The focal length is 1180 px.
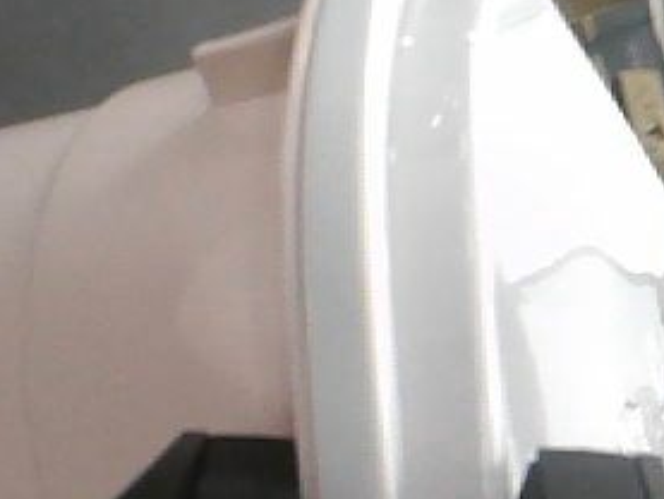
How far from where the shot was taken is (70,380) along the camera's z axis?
15.1 cm

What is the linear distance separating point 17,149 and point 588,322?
0.277 feet

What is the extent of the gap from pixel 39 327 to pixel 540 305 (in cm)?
6.4

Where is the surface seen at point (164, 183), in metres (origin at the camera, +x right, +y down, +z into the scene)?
(-0.021, -0.008, 0.150)

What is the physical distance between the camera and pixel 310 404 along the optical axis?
10.5 centimetres

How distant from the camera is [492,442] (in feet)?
0.345

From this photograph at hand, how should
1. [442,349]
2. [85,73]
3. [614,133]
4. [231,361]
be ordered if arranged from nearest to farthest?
[442,349], [231,361], [614,133], [85,73]

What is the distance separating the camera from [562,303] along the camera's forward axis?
149 mm

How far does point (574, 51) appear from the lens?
181 millimetres

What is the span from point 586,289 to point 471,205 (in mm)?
54

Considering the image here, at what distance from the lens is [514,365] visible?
4.86 inches

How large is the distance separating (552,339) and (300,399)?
4.6 centimetres

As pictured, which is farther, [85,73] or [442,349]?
[85,73]

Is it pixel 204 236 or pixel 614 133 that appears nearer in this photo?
pixel 204 236

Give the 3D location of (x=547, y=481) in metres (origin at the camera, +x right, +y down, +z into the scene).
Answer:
(0.019, 0.021, 0.104)

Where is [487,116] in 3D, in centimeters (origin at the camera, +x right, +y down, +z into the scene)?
(1.6, -1.4, 12.2)

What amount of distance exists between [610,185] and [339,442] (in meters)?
0.100

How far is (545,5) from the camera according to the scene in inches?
6.24

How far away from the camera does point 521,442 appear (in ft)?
0.380

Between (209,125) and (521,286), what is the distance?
46mm

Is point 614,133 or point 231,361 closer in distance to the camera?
point 231,361

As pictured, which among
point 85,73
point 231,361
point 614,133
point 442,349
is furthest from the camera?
point 85,73

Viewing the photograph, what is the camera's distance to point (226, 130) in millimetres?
148
